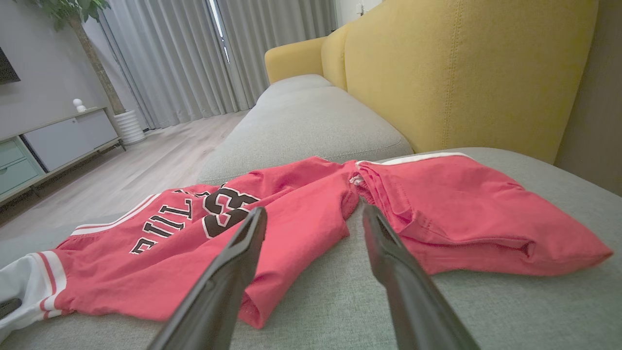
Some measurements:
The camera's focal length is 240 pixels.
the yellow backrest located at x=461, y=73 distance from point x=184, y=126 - 134.4 inches
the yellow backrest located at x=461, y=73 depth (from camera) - 17.5 inches
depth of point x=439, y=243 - 7.1 inches
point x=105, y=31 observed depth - 113.5 inches
